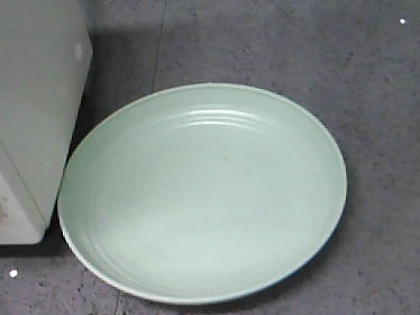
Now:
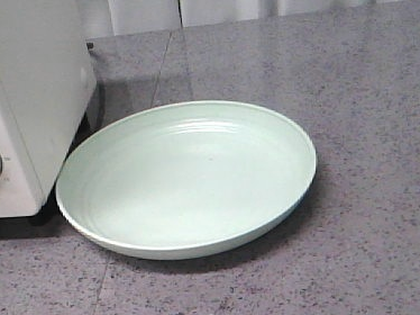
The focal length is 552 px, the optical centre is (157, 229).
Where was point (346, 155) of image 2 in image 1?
[376, 158]
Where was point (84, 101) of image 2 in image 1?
[81, 82]
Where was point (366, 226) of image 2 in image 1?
[396, 260]
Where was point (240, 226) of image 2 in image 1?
[260, 256]
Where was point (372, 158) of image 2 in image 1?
[404, 162]
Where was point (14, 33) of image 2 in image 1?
[1, 51]
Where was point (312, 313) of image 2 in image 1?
out of view
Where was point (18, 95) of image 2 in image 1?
[11, 124]
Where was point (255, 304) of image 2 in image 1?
out of view
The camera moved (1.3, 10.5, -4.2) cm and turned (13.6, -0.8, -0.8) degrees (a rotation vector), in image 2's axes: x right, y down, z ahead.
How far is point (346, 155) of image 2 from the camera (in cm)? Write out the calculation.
Match in image 1: (376, 158)
Lens distortion: small
Corrected for the turn = (376, 158) rotated by (-13.6, 0.8, 0.8) degrees = (385, 293)
Parallax in y = 293 − 155 = 138 px
Pixels from centre = 293 − 229 = 64 px
Depth = (focal length × move down − pixels from centre × move ahead) ÷ parallax = (552 × 10.5 − 64 × (-4.2)) ÷ 138 = (5796 − (-268.8)) ÷ 138 = 6064.8 ÷ 138 = 43.9 cm
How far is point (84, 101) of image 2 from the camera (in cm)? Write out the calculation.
Match in image 1: (81, 82)
Lens distortion: small
Corrected for the turn = (81, 82) rotated by (-13.6, 0.8, 0.8) degrees = (92, 216)
Parallax in y = 216 − 101 = 115 px
Pixels from centre = 216 − 229 = -13 px
Depth = (focal length × move down − pixels from centre × move ahead) ÷ parallax = (552 × 10.5 − (-13) × (-4.2)) ÷ 115 = (5796 − 54.6) ÷ 115 = 5741.4 ÷ 115 = 49.9 cm
